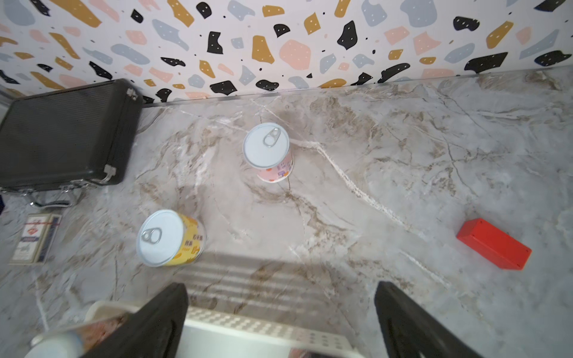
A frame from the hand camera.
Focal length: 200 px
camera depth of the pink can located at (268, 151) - 310 mm
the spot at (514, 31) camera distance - 311 mm
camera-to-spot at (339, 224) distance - 313 mm
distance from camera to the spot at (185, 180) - 389 mm
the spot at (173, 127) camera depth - 439 mm
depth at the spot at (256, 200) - 350 mm
